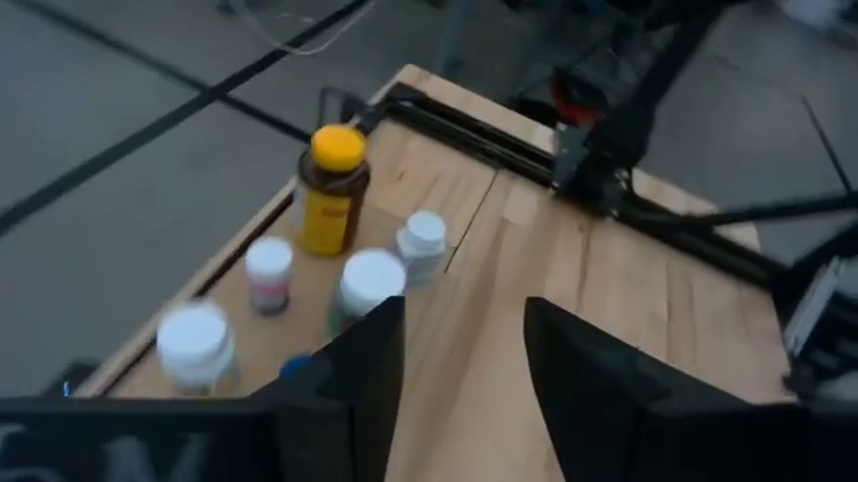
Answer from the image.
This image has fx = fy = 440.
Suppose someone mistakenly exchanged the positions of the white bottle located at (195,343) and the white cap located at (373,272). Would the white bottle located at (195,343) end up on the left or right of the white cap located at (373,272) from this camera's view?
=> right
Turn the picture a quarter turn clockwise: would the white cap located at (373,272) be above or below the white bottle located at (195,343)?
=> below
